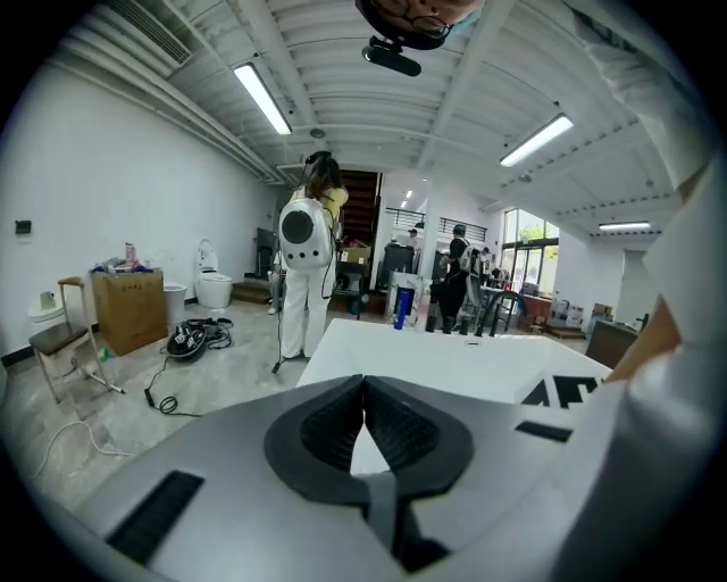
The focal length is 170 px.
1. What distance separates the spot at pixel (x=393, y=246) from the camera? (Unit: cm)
330.4 cm or so.
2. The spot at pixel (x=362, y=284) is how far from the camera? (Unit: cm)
I'd say 301.9 cm.
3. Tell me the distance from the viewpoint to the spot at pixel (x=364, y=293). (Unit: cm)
About 301.6 cm from the camera.
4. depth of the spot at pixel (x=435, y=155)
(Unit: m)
I'd estimate 2.406 m.
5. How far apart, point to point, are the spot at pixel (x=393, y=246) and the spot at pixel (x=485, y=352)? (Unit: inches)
approx 111.4 in
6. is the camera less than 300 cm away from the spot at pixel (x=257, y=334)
Yes.
